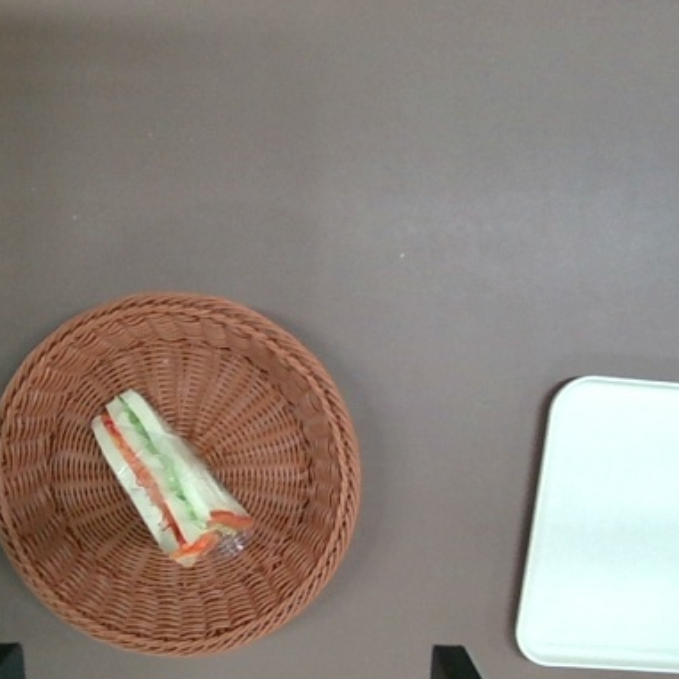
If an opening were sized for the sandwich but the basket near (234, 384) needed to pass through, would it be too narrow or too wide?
Too narrow
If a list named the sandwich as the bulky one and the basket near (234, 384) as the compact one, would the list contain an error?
Yes
